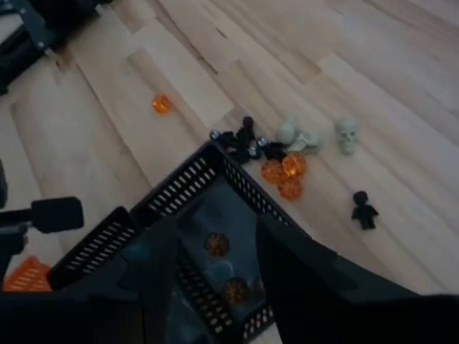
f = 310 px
Pushing it toward the image centre, which direction does the orange basket seen at (x=27, y=280) go: left or right?
Right
One statement says the orange basket seen at (x=27, y=280) is right of the image centre; another says it is left. Which should be accepted, the first or the second?
The second
